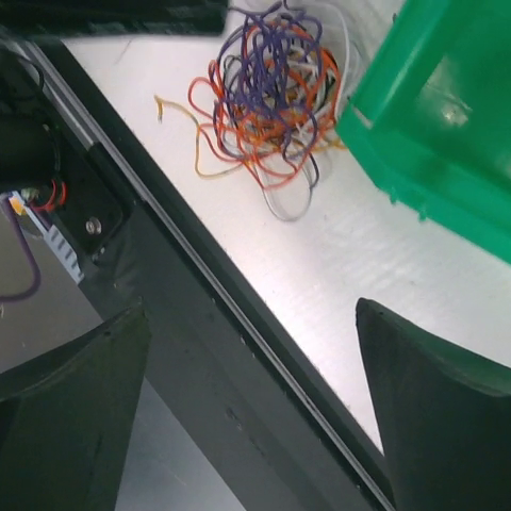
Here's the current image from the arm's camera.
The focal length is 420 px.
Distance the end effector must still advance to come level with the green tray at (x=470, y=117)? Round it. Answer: ~0.12 m
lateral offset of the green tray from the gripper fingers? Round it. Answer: 0.12 m to the right
